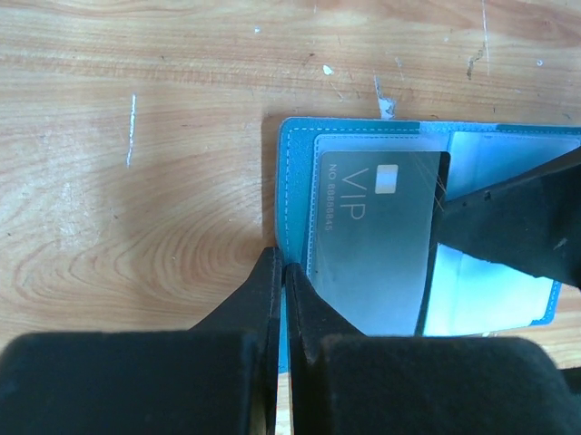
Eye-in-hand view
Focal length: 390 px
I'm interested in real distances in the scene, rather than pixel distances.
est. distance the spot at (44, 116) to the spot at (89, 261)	1.9 inches
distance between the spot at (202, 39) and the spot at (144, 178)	1.9 inches
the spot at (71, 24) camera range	4.4 inches
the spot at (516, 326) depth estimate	7.9 inches
